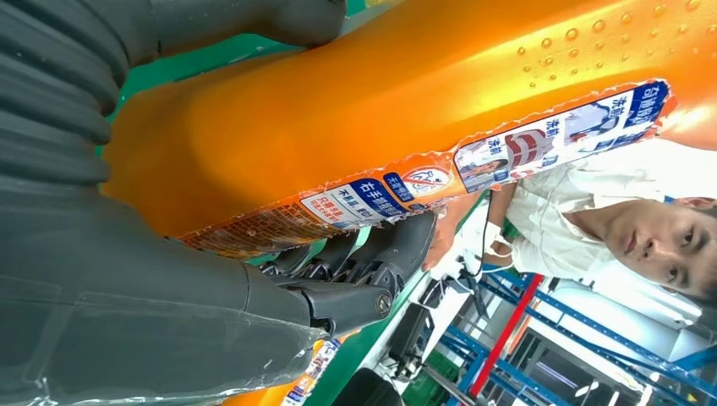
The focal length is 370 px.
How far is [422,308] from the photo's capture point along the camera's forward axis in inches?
35.82

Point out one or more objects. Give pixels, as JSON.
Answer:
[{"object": "labelled bottle", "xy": [380, 93]}]
